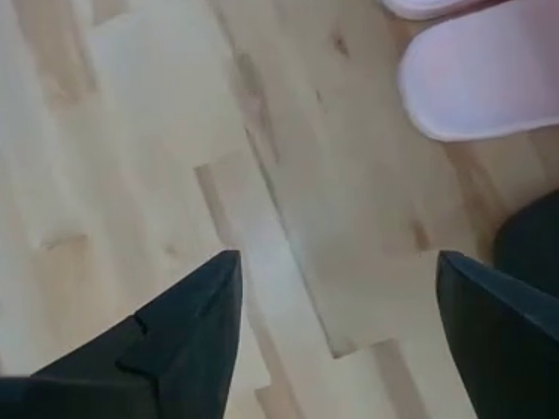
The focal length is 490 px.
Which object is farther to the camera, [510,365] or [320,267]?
[320,267]

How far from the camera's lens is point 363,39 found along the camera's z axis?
13.45 inches

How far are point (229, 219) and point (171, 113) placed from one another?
88 mm

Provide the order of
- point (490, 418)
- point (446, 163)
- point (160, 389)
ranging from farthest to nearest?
point (446, 163) → point (490, 418) → point (160, 389)

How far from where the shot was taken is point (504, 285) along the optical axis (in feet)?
0.28

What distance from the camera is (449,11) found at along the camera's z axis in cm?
31.6

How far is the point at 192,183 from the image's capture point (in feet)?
1.16

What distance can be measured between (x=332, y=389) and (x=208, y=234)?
13.5 cm

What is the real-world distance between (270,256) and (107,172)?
0.438 ft

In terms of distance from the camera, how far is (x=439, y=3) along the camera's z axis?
12.18 inches

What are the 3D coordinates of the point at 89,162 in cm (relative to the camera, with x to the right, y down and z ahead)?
(-13.8, -3.5, 36.3)

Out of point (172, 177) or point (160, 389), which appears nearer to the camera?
point (160, 389)

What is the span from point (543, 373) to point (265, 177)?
286 mm

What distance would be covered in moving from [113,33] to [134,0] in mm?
30

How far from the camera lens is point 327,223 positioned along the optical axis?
1.109ft

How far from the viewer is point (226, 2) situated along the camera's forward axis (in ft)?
1.17

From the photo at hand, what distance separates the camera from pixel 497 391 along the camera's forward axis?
81mm

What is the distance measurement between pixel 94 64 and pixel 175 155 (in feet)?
0.31

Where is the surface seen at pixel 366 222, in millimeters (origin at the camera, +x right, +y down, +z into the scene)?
(60, 8, 334)

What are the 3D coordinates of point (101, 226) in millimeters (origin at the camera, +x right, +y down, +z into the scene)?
(-127, 12, 359)

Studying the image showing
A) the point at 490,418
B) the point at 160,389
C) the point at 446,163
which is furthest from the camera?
the point at 446,163

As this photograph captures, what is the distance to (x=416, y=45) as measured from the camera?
0.31 metres

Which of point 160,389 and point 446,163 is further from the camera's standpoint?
point 446,163
